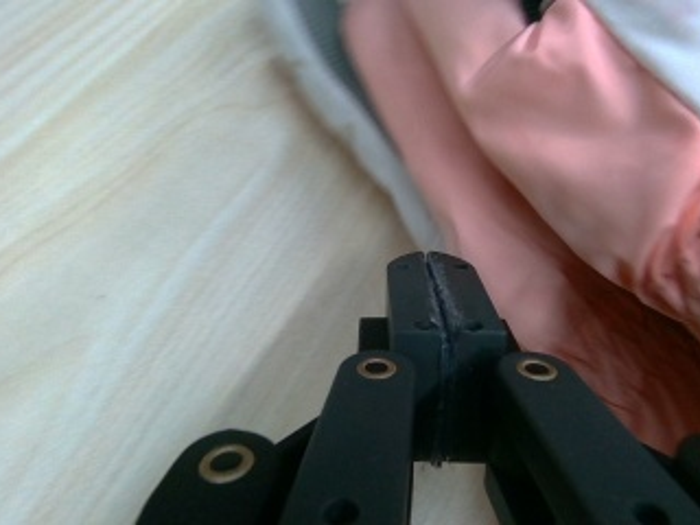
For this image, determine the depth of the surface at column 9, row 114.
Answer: That's 15.0 cm.
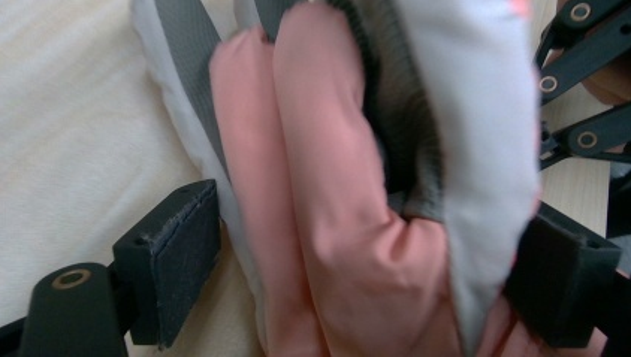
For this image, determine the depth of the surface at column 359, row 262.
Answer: That's 6.8 cm.
